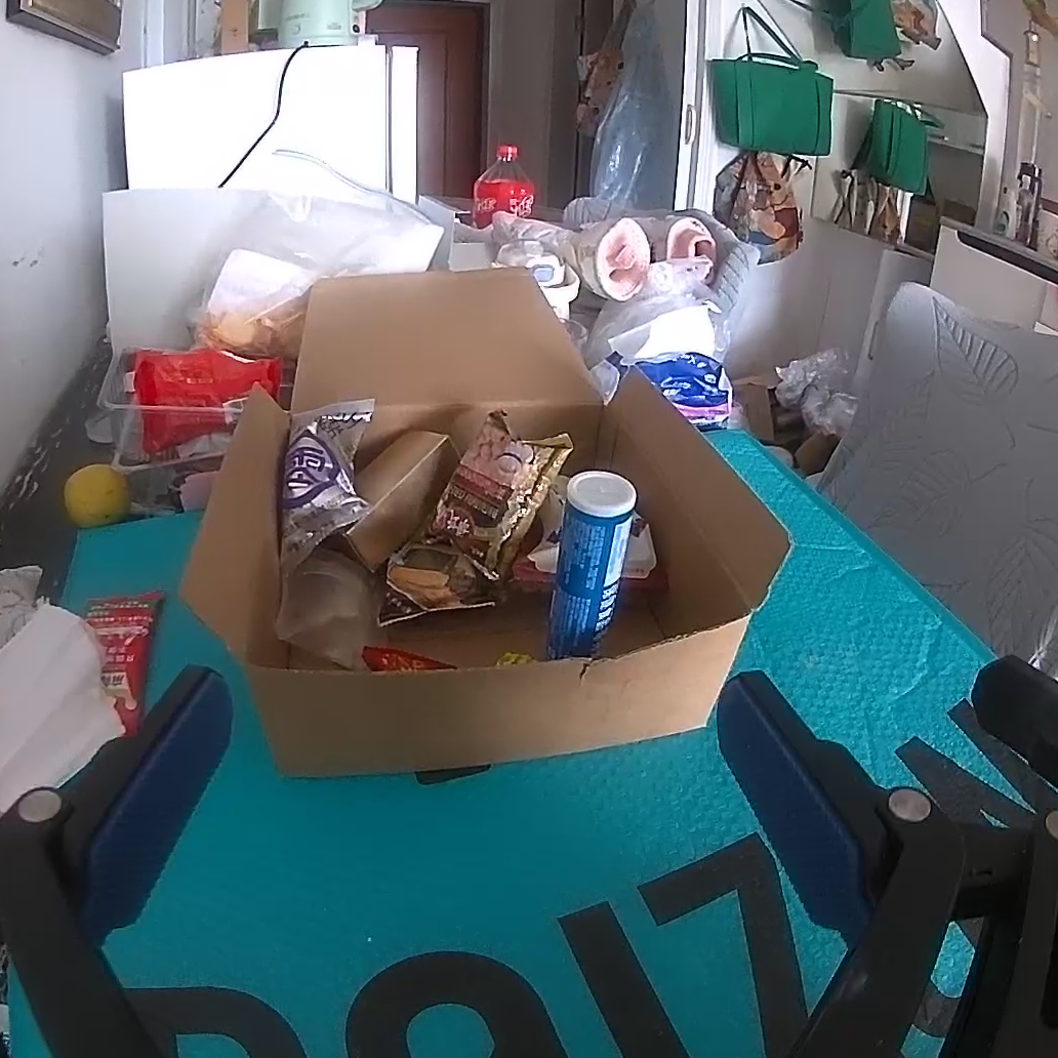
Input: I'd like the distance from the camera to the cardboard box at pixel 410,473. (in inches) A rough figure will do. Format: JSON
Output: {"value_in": 16}
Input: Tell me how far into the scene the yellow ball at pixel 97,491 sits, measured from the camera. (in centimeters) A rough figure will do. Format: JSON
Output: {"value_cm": 44}
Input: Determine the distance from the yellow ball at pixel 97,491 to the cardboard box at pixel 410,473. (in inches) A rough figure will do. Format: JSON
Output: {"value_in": 10}
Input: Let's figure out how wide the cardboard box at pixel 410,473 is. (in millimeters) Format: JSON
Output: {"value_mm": 51}
